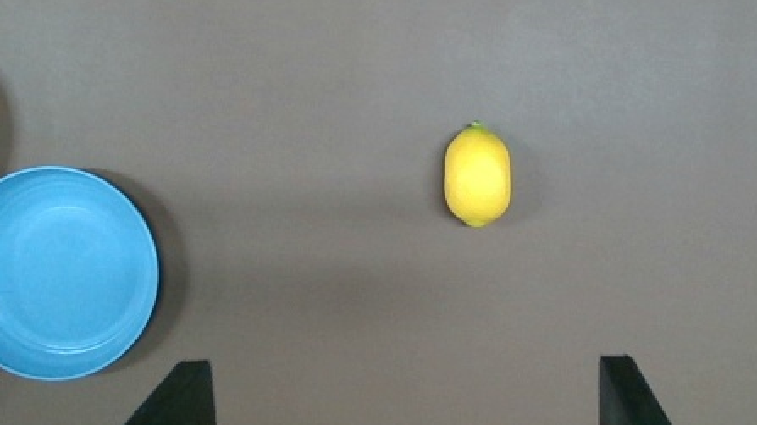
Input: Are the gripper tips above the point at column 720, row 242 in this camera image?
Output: No.
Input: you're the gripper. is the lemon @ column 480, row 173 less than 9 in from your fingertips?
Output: No.
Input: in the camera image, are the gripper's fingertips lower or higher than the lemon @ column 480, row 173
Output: Lower.
